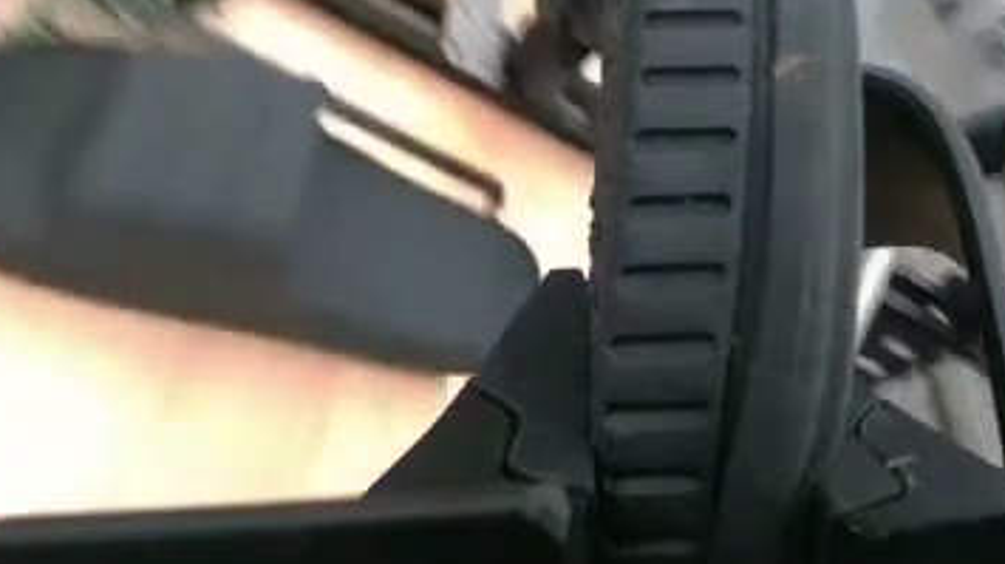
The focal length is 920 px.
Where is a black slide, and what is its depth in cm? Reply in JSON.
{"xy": [140, 177], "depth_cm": 28.8}
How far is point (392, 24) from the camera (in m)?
0.714
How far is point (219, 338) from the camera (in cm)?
32.9
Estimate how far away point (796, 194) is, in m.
0.069
